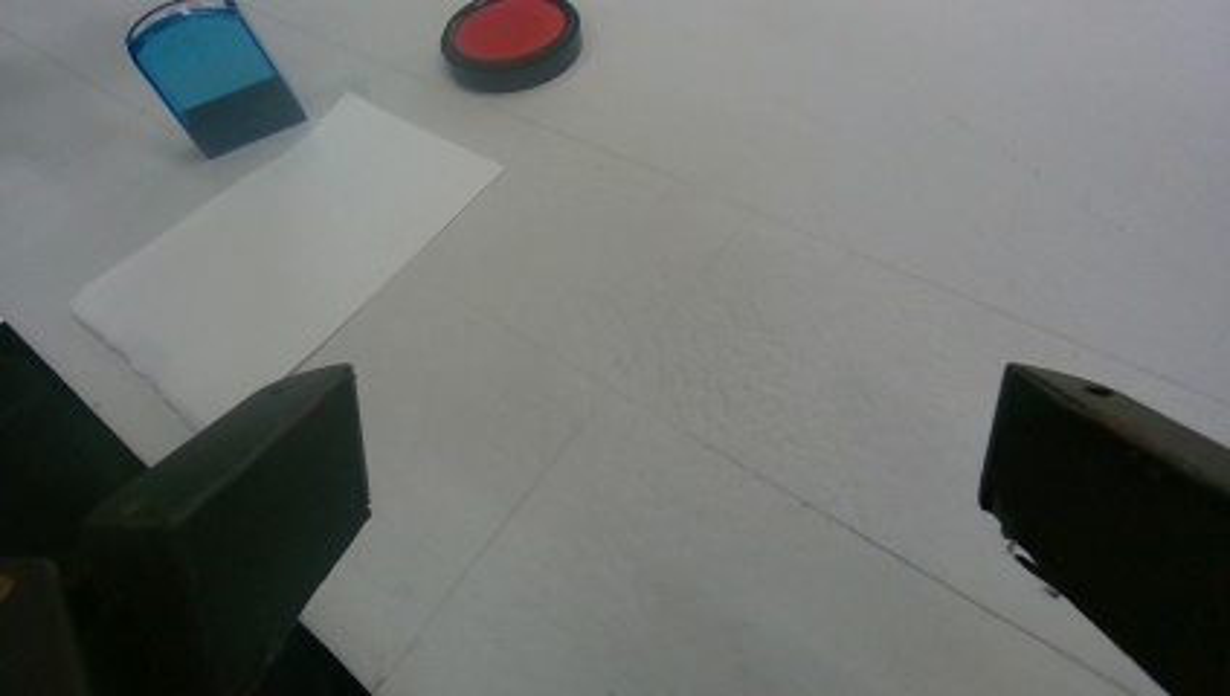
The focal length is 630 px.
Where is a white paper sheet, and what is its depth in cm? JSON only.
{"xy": [219, 305], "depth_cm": 24.3}
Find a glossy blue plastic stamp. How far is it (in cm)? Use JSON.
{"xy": [198, 53], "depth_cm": 26.3}
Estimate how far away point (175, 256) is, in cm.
26.0
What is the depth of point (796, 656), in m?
0.16
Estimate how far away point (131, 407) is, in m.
0.22
